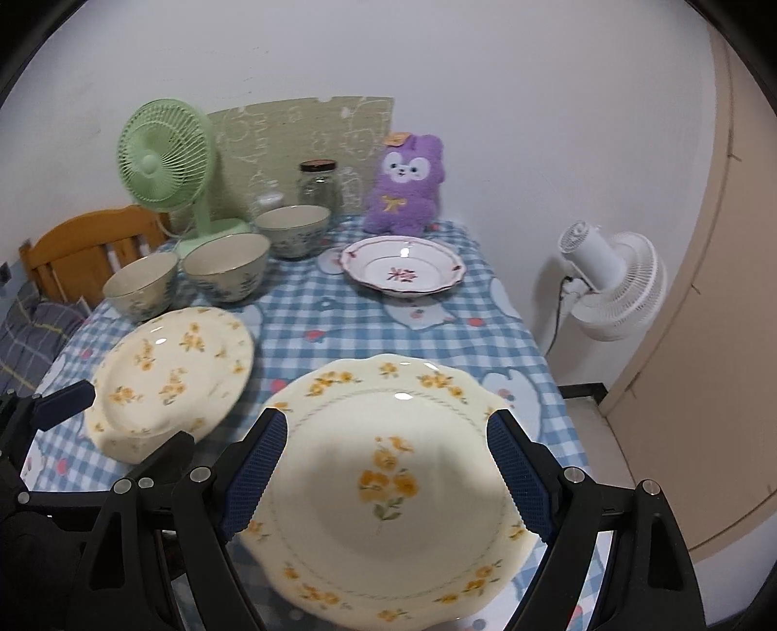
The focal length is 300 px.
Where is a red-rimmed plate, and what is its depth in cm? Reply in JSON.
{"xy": [397, 266], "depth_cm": 45.2}
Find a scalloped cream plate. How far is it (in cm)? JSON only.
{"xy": [387, 520], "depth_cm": 17.9}
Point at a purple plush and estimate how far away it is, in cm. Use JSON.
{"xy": [403, 198], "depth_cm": 50.6}
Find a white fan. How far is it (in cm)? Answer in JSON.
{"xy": [616, 296], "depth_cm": 50.5}
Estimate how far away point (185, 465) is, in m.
0.113
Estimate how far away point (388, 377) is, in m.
0.256
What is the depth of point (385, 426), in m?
0.240
